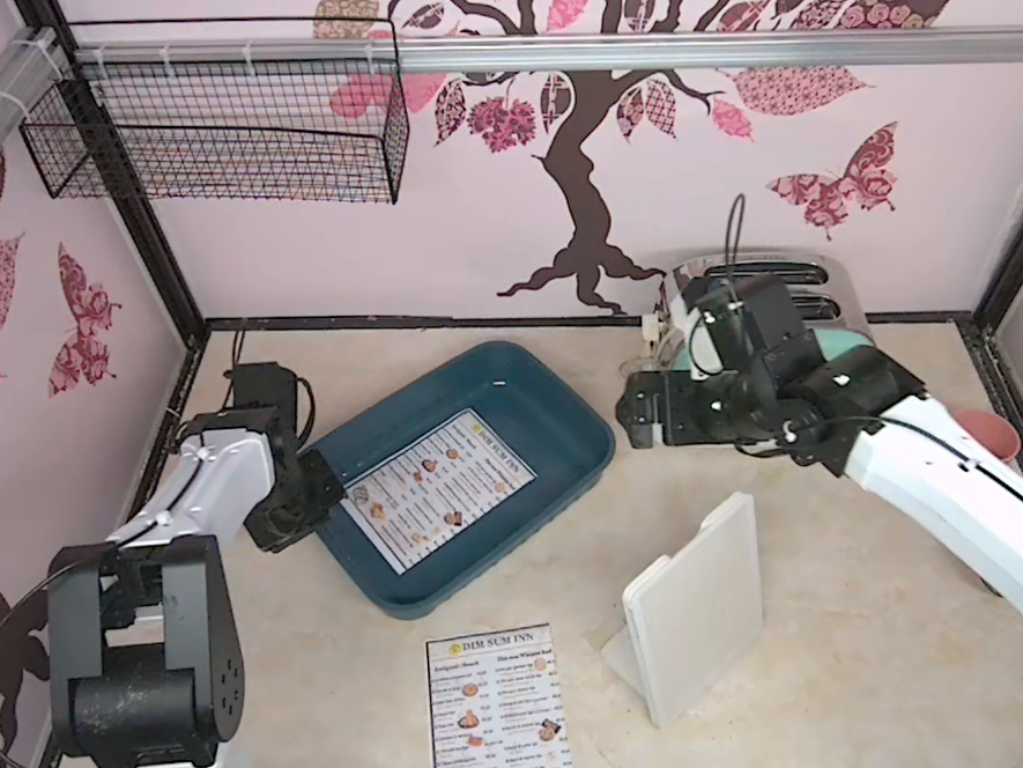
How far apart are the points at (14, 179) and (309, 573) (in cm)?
51.1
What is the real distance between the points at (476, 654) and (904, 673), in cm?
46.5
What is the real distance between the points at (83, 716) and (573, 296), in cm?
88.3
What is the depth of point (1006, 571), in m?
0.495
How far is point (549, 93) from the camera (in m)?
1.010
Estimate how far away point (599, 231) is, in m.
1.176
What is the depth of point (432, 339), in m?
1.232
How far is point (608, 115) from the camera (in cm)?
104.4
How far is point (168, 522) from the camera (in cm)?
53.8
